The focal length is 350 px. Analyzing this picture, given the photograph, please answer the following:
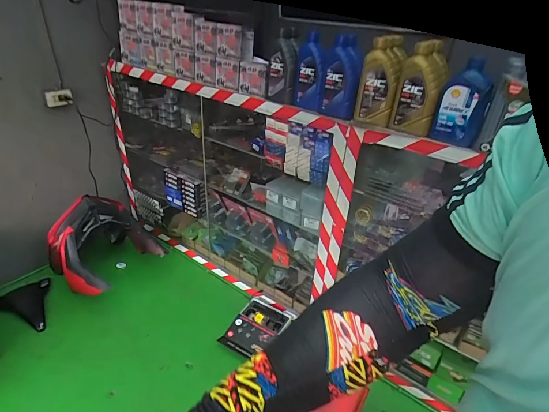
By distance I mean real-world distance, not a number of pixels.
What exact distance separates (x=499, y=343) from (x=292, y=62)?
3.767 ft

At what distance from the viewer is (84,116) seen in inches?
69.20

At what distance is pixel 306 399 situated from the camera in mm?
347

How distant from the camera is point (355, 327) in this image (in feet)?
1.14

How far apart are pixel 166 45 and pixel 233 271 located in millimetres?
1141

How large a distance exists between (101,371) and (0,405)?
35.5 centimetres

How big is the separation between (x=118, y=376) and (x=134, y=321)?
354 mm

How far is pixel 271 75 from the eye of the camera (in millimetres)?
1302

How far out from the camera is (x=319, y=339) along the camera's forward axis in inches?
14.42

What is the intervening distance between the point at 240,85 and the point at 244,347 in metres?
1.13

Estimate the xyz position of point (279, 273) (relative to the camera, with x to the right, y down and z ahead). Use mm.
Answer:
(27, 335, 1745)

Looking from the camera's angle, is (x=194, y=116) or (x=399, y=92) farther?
(x=194, y=116)

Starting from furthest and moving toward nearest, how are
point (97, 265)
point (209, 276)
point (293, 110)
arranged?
point (209, 276) > point (97, 265) > point (293, 110)

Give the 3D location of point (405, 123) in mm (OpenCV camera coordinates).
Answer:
(384, -241, 1029)

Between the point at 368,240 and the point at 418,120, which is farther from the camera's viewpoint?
the point at 368,240

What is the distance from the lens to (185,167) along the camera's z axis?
1.86 meters

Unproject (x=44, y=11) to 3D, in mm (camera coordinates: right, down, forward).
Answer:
(-988, -832, 1501)

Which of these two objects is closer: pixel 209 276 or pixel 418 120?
pixel 418 120

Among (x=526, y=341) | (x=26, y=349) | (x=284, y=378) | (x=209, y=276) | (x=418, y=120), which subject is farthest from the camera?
(x=209, y=276)

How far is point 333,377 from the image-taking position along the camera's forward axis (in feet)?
1.12

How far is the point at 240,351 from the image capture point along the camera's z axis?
1.57m

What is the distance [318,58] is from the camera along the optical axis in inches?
47.32

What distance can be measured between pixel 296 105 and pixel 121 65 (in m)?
1.08
